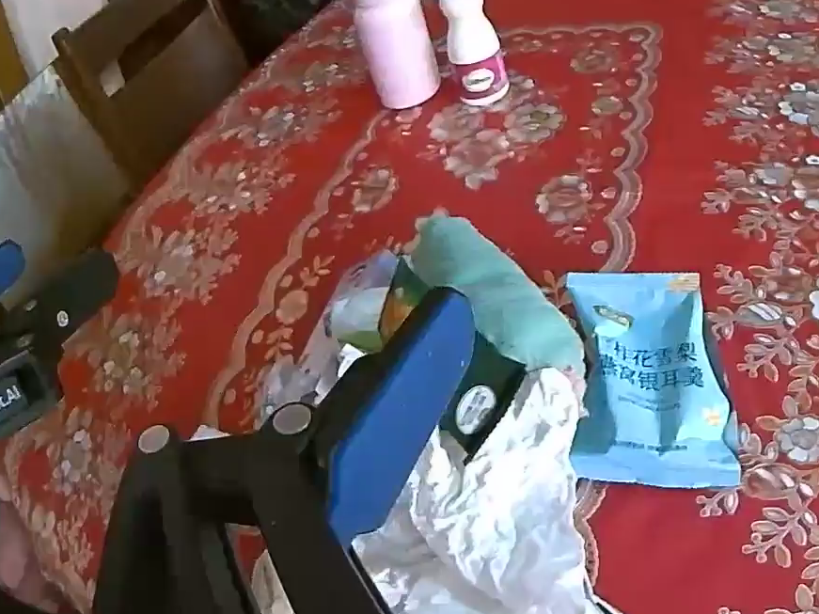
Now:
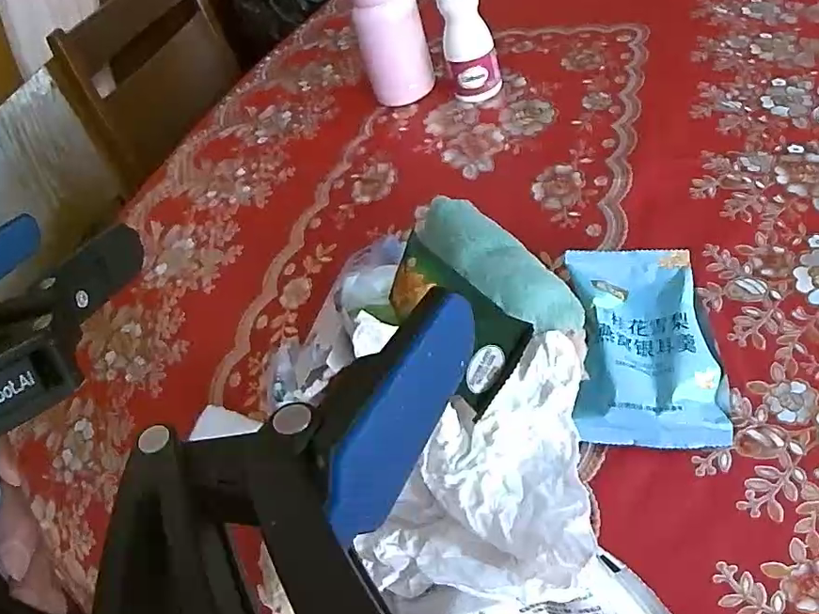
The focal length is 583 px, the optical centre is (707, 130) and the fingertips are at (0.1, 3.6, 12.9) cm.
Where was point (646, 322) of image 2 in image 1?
[651, 352]
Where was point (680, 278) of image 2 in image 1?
[688, 304]
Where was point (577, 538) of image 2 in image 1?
[569, 592]
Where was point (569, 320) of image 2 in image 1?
[566, 356]
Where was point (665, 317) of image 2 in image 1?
[671, 347]
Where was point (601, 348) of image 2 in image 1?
[602, 382]
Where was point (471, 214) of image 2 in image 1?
[467, 235]
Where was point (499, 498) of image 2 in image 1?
[490, 544]
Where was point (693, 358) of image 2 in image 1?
[700, 393]
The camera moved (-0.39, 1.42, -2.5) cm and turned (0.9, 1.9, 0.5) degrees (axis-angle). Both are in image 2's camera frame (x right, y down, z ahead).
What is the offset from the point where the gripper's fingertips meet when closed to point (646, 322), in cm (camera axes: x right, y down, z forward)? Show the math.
Match in image 1: (651, 352)
Lens distortion: too large to triangulate
Depth ≈ 31.0 cm
Right of the camera ≈ -3.4 cm
Down from the camera ≈ 10.7 cm
From the fingertips = (right, down, depth) - fingertips = (-3.4, 10.7, 31.0) - (0.1, 3.6, 12.9) = (-3.5, 7.1, 18.1) cm
Between the fingers? no
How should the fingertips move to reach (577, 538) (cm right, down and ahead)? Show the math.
Match in image 1: (569, 592)
Lens distortion: too large to triangulate
Depth ≈ 17.5 cm
Right of the camera ≈ -4.9 cm
Down from the camera ≈ 15.3 cm
From the fingertips = (right, down, depth) - fingertips = (-4.9, 15.3, 17.5) - (0.1, 3.6, 12.9) = (-5.0, 11.7, 4.6) cm
Between the fingers? no
